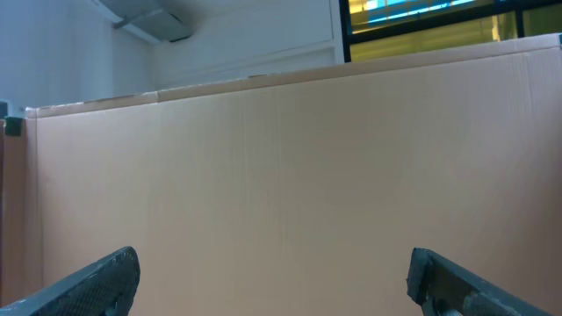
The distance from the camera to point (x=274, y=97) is 0.74 m.
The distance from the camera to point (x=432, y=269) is 0.08 m.
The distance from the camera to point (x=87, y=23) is 2.44 m.
